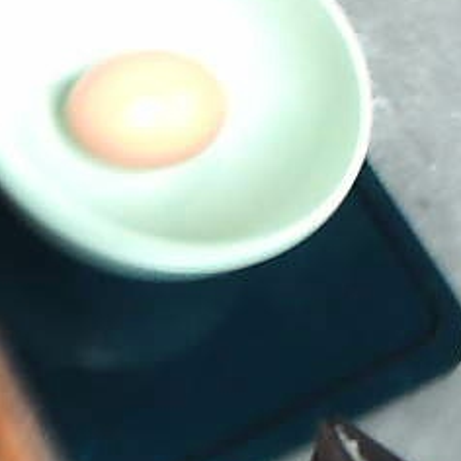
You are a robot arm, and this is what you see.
**Question:** Is the egg at (145, 108) more than 5 inches wide, edge to edge?
1: Yes 2: No
**Answer:** 2: No

**Question:** So how far away from us is the egg at (145, 108) in this picture?
1: 4.6 inches 2: 6.6 inches 3: 13.4 inches 4: 9.4 inches
**Answer:** 3: 13.4 inches

